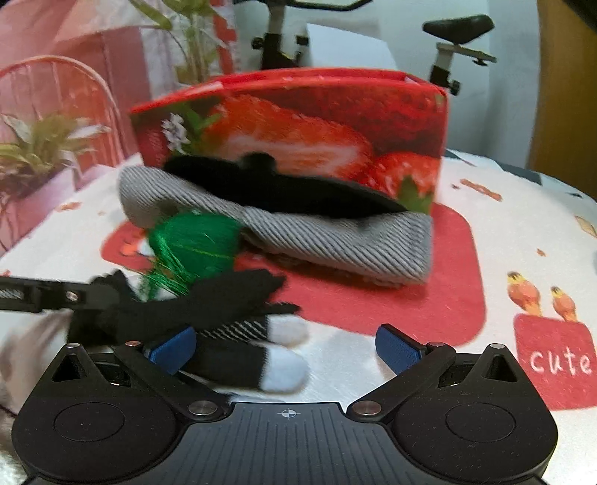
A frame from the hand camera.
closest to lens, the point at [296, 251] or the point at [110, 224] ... The point at [296, 251].
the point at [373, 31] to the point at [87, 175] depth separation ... 0.350 m.
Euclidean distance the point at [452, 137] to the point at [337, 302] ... 1.167 m.
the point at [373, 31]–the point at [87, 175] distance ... 1.123 m.
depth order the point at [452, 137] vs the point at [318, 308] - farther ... The point at [452, 137].
